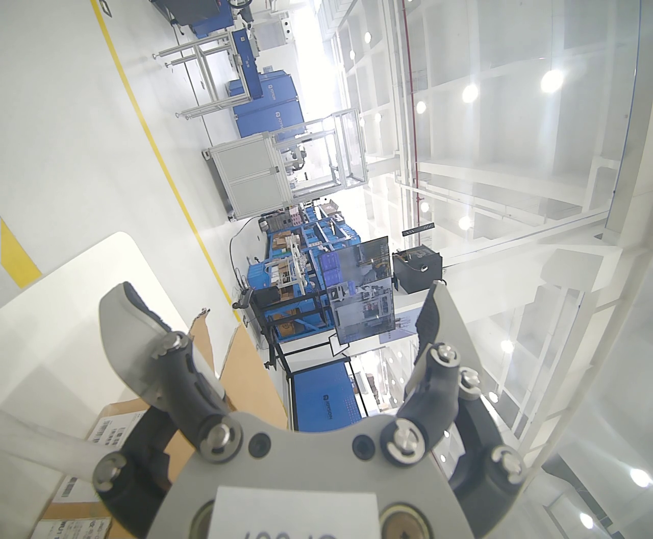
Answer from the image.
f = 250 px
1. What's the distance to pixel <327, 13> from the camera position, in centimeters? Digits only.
685
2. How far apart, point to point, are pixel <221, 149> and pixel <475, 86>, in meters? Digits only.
4.71
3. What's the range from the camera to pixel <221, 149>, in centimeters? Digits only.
288
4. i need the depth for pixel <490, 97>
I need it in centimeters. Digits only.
403
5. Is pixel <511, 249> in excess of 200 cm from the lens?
Yes
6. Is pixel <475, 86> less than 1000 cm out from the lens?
Yes
